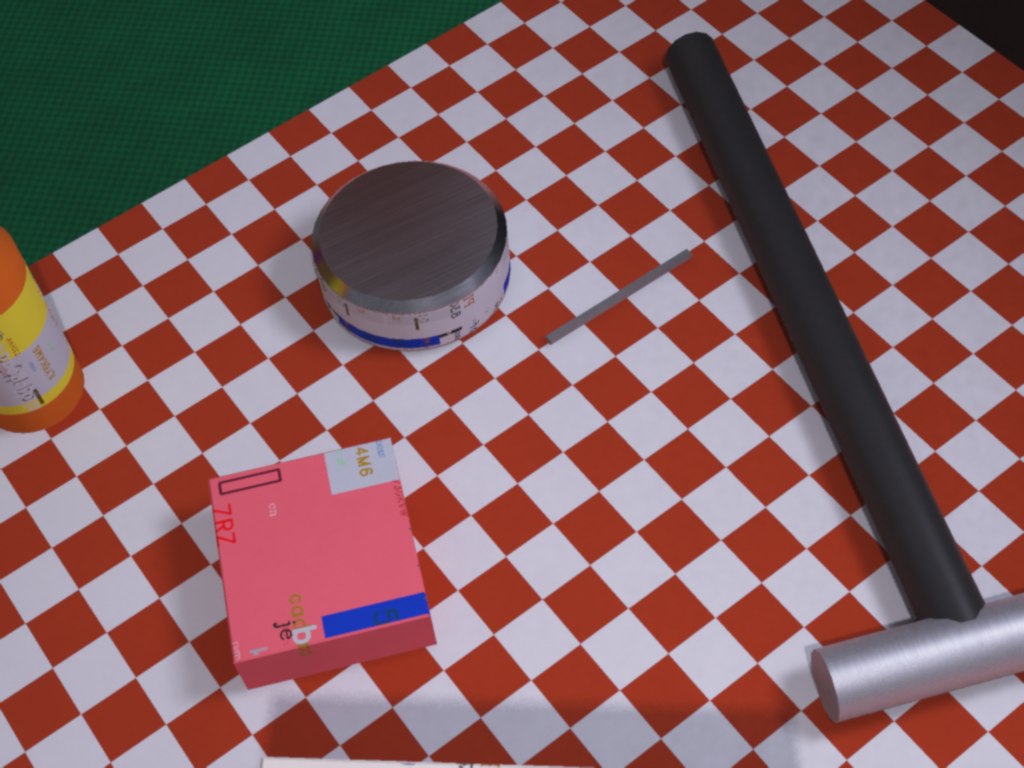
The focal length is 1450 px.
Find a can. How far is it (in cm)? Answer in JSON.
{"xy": [412, 255], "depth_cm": 61.6}
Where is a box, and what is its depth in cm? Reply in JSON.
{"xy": [318, 564], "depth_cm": 54.7}
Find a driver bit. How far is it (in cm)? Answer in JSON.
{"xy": [618, 297], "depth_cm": 63.6}
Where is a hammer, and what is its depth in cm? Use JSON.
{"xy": [861, 429], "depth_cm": 57.0}
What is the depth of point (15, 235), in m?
1.863
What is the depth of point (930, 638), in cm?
51.8
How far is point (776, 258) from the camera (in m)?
0.620
